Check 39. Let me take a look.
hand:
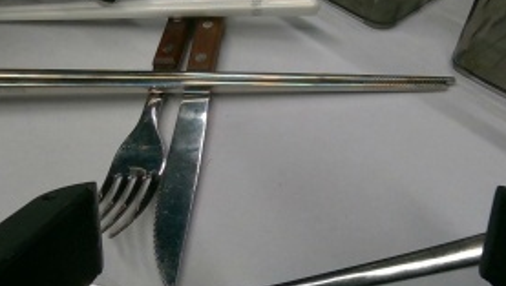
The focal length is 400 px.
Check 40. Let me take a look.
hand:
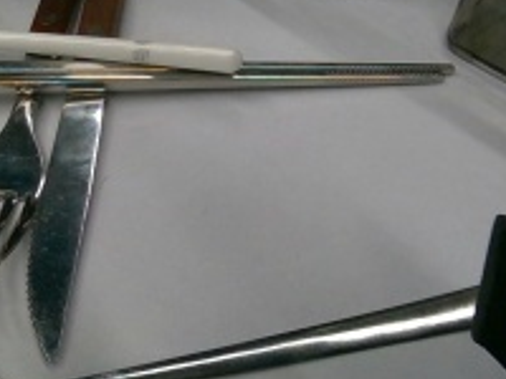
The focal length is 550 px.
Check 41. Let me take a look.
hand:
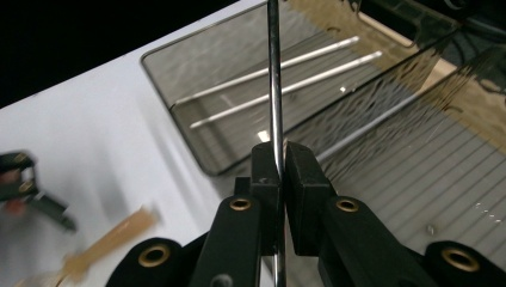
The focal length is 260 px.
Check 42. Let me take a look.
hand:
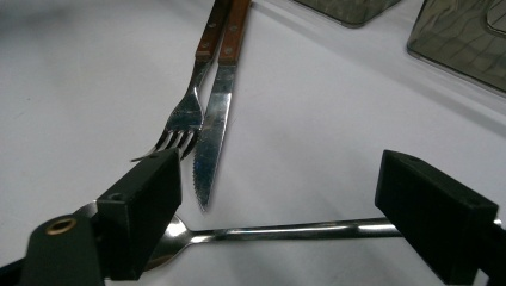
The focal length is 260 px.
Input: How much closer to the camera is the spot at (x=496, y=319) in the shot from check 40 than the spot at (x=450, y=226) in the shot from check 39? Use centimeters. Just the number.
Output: 5.9
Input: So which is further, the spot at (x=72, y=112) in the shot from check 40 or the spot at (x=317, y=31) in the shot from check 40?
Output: spot at (x=317, y=31) in the shot from check 40
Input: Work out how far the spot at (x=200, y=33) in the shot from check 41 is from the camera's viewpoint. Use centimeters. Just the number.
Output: 26.4
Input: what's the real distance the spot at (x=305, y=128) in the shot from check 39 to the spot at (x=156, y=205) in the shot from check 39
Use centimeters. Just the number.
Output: 7.4
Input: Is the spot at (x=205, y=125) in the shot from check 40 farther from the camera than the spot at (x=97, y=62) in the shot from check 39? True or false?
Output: False
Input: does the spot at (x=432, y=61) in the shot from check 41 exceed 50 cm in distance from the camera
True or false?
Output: False
